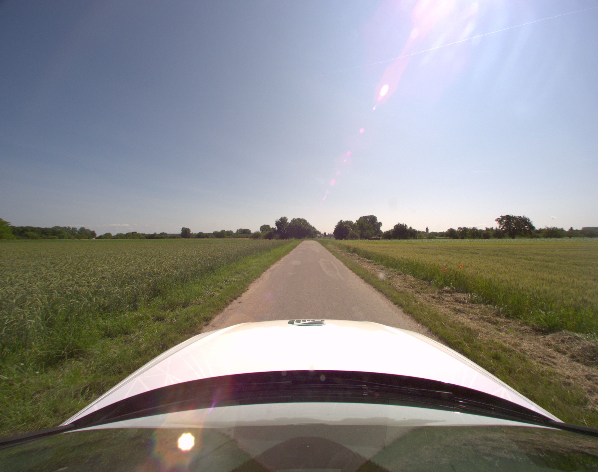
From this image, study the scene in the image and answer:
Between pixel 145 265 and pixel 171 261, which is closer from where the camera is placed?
pixel 145 265

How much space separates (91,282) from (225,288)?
2.76 m

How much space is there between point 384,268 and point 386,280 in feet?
9.71

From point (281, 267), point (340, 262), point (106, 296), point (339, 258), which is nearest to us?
point (106, 296)

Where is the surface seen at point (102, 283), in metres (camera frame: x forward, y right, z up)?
(4.54, -4.08, -0.98)

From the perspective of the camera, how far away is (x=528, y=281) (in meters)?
4.98

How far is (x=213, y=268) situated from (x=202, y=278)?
108 cm

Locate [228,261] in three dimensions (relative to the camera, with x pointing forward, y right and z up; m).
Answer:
(10.23, -3.41, -1.21)

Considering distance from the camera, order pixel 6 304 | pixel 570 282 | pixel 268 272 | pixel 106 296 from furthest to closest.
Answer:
pixel 268 272, pixel 570 282, pixel 106 296, pixel 6 304

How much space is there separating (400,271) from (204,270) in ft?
23.3

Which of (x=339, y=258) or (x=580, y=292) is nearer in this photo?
(x=580, y=292)

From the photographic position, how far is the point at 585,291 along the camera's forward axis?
3.82 meters

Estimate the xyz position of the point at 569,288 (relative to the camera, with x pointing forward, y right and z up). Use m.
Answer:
(4.31, 5.13, -1.02)

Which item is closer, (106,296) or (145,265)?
(106,296)

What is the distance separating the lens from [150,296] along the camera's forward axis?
5.08 meters

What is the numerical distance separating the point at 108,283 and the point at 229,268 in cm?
476

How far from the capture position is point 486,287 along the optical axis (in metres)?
4.81

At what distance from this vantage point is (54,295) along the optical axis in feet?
11.7

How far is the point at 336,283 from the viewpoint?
289 inches

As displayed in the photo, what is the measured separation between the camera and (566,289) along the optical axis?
13.6ft

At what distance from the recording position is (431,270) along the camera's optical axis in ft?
22.5

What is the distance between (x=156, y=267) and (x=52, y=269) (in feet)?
9.78

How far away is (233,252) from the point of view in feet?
41.3
